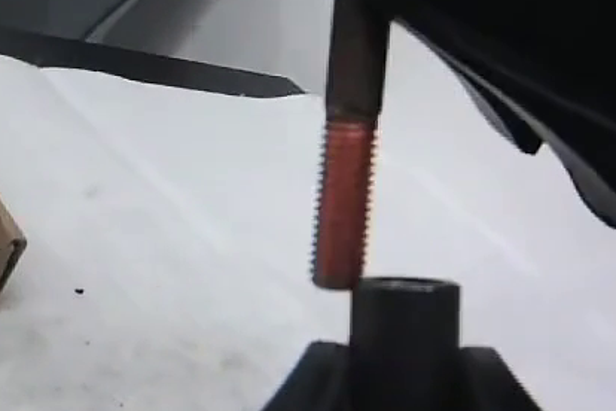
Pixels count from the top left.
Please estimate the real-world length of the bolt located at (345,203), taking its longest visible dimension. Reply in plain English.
In the real world, the longest dimension of the bolt located at (345,203) is about 4.2 centimetres.

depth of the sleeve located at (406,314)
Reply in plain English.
The sleeve located at (406,314) appears at a camera distance of 10.8 centimetres.

